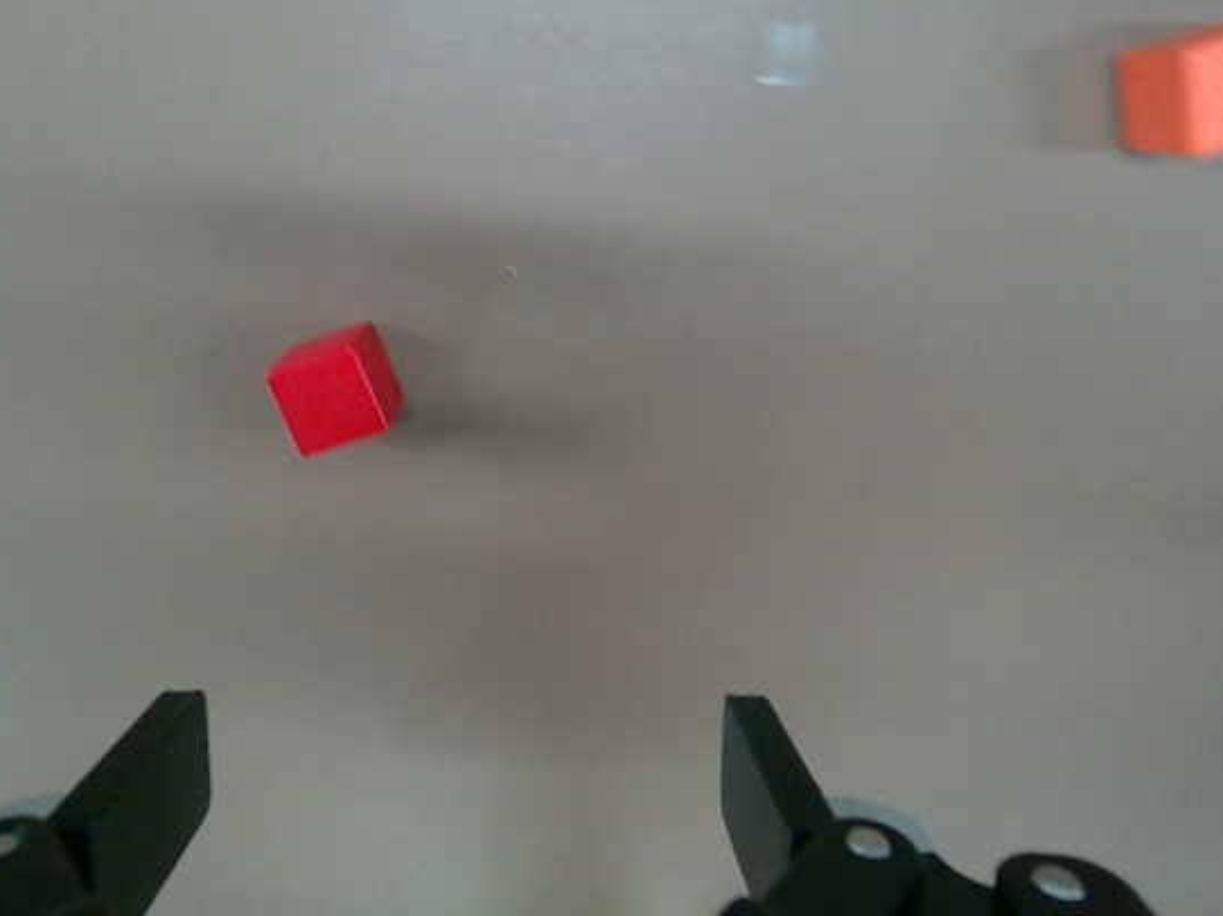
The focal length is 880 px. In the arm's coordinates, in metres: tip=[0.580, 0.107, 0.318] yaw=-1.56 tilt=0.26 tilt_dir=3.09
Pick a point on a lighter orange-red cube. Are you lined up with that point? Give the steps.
Lighter orange-red cube: at (1181, 80)
Where the gripper would land: (512, 294)
Gap right in the image: about 0.306 m
Gap up in the image: about 0.104 m
Image right, in the arm's axes = (cos(yaw), sin(yaw)) = (cos(-1.56), sin(-1.56)) = (0.011, -1.000)
Image up, in the arm's axes = (-sin(yaw), cos(yaw)) = (1.000, 0.011)
Move = gap right * image right + gap up * image up = 0.306 * (0.011, -1.000) + 0.104 * (1.000, 0.011) = (0.107, -0.305) m
New position = tip + move = (0.580, 0.107) + (0.107, -0.305) = (0.687, -0.198) m
Length of the move = sqrt(0.107^2 + (-0.305)^2) = 0.323 m
Lined up (within 0.02 m)? 0.323 >= 0.02, so no
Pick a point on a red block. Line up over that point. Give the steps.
Red block: at (332, 386)
Where the gripper would land: (512, 294)
Gap right in the image: about -0.088 m
Gap up in the image: about -0.032 m
Image right, in the arm's axes = (cos(yaw), sin(yaw)) = (cos(-1.56), sin(-1.56)) = (0.011, -1.000)
Image up, in the arm's axes = (-sin(yaw), cos(yaw)) = (1.000, 0.011)
Move = gap right * image right + gap up * image up = -0.088 * (0.011, -1.000) + (-0.032) * (1.000, 0.011) = (-0.033, 0.088) m
New position = tip + move = (0.580, 0.107) + (-0.033, 0.088) = (0.547, 0.195) m
Length of the move = sqrt((-0.033)^2 + 0.088^2) = 0.094 m
Lined up already (within 0.02 m)? 0.094 >= 0.02, so no
